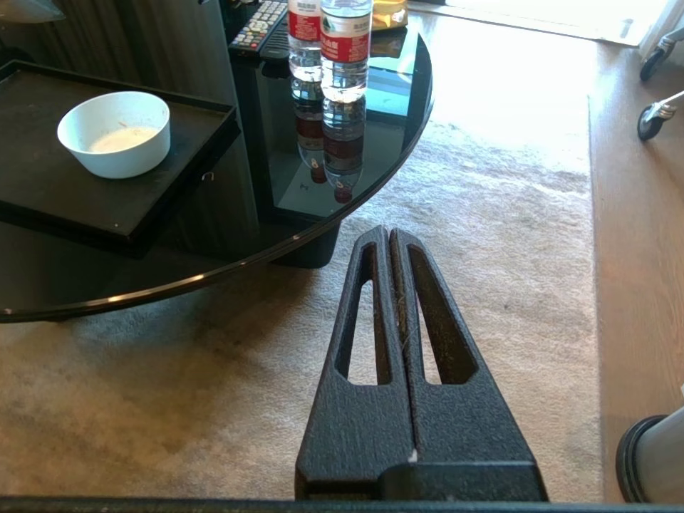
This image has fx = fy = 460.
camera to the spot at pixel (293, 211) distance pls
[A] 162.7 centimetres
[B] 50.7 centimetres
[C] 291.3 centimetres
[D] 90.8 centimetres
B
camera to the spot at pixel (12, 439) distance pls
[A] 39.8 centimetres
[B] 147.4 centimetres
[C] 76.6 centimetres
C
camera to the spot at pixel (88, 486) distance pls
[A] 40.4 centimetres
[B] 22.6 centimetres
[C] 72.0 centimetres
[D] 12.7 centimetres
C
